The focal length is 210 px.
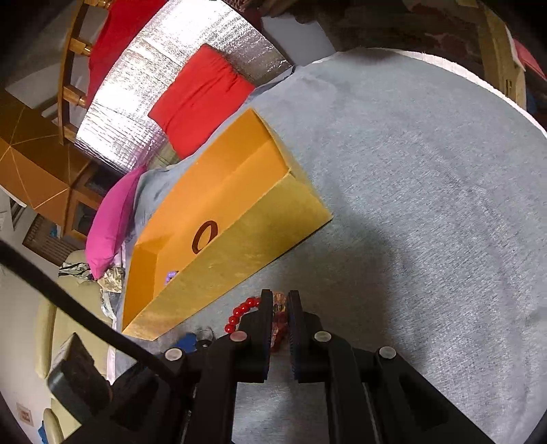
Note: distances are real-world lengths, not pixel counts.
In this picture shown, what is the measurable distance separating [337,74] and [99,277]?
105.3 centimetres

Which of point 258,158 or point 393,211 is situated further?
point 258,158

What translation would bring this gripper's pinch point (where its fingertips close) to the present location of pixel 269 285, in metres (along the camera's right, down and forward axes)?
(-0.008, 0.003, 0.055)

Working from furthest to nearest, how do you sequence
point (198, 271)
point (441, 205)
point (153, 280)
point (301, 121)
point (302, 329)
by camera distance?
1. point (153, 280)
2. point (301, 121)
3. point (198, 271)
4. point (441, 205)
5. point (302, 329)

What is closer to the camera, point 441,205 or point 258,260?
point 441,205

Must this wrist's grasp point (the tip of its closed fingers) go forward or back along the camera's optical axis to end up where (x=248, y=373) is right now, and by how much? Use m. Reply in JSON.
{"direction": "back", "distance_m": 0.063}

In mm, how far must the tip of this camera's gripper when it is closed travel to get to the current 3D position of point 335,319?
43

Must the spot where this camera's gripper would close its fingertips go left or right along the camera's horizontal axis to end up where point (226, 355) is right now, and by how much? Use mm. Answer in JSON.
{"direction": "left", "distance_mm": 19}

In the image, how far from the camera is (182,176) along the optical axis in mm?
303

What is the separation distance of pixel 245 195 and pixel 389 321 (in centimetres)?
21.9

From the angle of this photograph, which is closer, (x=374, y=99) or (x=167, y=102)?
(x=374, y=99)

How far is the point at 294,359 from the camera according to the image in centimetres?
6.8

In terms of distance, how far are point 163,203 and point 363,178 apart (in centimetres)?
31.8

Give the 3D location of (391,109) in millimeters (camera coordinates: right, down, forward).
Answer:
(124, -143, 170)

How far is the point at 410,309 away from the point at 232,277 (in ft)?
0.50

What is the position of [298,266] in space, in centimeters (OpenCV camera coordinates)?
(1.8, 2.1, 17.4)

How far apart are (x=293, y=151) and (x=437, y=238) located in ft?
0.64

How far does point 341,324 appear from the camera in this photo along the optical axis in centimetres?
13.0

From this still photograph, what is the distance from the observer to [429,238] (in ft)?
0.37

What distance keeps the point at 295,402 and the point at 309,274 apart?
10.2cm

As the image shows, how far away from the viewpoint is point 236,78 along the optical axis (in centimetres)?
57.9

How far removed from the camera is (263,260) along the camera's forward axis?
186mm

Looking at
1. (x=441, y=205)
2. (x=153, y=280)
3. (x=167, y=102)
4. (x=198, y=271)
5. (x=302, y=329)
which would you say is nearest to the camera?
(x=302, y=329)

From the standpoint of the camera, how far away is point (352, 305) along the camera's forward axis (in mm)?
131

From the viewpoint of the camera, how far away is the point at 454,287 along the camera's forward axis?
0.298ft

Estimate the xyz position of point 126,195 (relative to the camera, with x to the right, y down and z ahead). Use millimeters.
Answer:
(-528, -160, 589)

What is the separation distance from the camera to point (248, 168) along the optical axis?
0.969 ft
